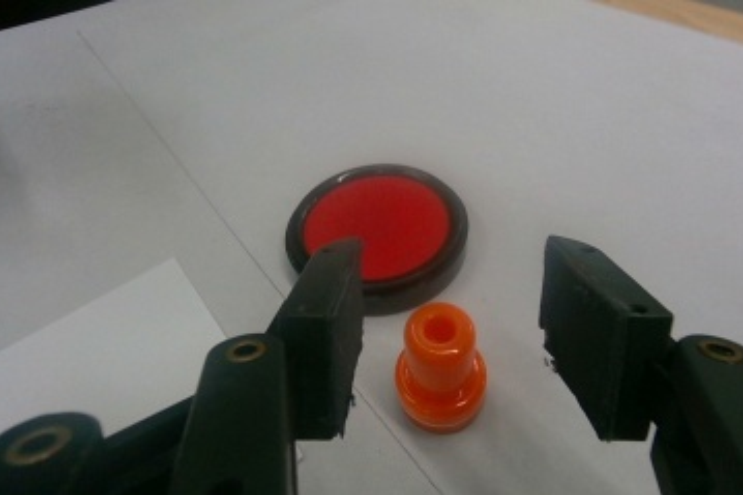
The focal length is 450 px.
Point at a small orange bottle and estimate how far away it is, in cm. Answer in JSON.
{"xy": [439, 367], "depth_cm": 11.3}
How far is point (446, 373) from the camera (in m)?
0.114
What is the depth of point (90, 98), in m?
0.277
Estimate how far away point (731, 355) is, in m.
0.066
